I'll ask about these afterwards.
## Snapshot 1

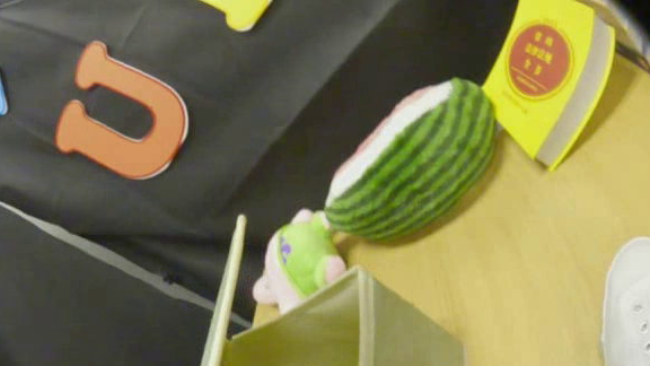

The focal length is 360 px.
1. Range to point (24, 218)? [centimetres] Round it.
71
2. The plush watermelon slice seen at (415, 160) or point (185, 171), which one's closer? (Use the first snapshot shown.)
plush watermelon slice seen at (415, 160)
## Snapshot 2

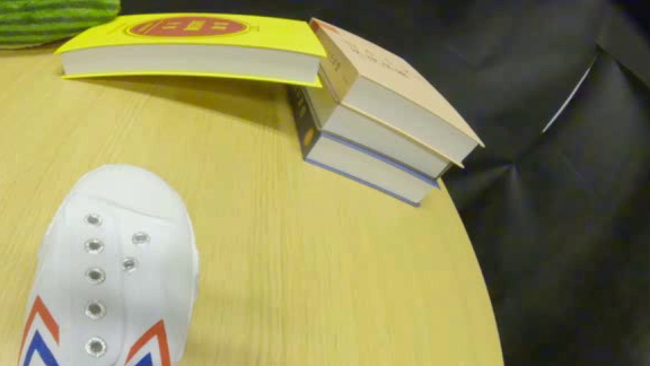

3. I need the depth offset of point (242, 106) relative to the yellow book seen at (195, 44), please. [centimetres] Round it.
10
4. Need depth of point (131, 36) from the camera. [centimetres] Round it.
33
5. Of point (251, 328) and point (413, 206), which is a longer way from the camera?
point (413, 206)
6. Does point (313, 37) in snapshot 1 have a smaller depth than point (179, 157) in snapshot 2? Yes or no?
no
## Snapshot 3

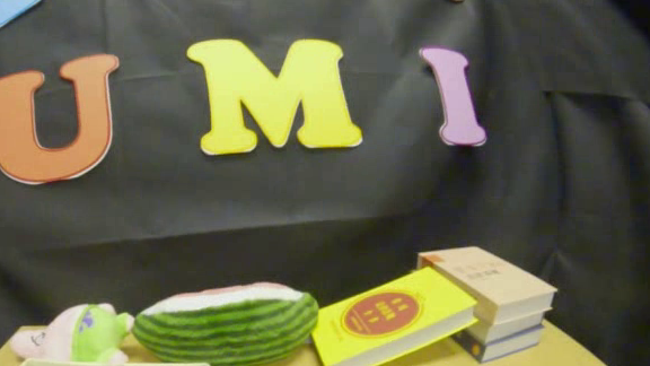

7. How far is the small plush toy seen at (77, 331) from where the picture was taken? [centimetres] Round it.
39
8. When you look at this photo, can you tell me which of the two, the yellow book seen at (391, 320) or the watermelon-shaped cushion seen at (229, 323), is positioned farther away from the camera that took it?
yellow book
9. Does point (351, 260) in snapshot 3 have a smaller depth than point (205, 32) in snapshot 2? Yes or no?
no
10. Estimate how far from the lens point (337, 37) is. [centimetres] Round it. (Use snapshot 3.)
84
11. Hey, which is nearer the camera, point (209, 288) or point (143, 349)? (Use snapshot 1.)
point (143, 349)
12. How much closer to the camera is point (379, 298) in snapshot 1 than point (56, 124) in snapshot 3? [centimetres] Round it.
36
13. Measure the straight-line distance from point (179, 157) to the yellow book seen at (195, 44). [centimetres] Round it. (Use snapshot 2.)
14
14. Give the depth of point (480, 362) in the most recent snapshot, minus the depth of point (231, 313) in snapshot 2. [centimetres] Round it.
33
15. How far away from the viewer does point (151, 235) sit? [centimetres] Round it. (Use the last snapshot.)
68
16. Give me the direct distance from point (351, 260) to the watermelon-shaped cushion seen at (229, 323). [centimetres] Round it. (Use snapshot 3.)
43
